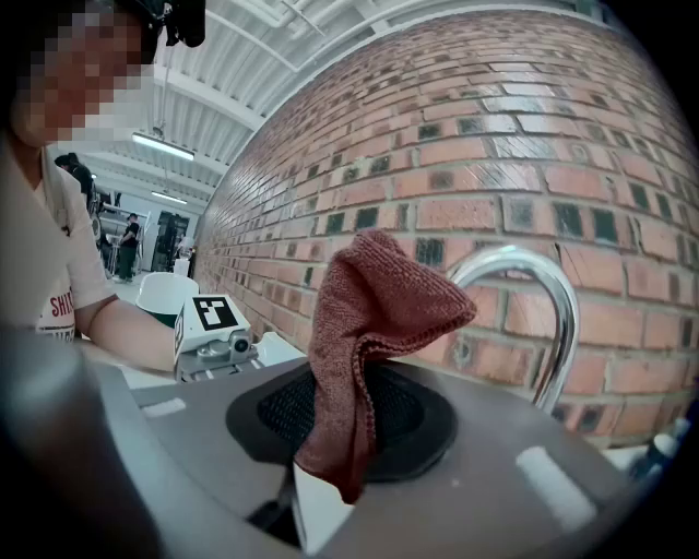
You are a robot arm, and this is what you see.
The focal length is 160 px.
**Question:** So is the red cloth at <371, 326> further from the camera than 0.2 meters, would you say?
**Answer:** No

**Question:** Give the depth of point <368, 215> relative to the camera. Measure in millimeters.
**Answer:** 294

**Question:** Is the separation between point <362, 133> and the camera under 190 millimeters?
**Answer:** No

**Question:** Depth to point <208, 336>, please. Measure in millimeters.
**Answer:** 150

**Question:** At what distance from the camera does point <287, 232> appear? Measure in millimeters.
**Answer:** 455

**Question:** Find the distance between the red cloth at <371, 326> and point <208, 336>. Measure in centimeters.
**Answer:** 19.1

